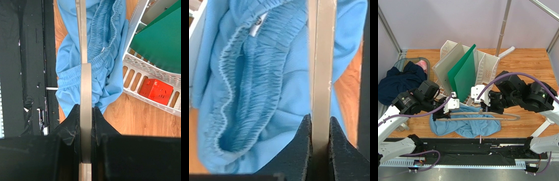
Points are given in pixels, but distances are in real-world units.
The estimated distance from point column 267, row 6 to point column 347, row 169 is 20 cm.
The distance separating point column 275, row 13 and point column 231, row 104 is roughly 11 cm.
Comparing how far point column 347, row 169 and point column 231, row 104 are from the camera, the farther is point column 231, row 104.
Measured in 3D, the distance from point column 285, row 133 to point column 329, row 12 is 24 cm.
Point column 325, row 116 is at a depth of 10 cm.
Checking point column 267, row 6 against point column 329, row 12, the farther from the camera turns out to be point column 267, row 6.
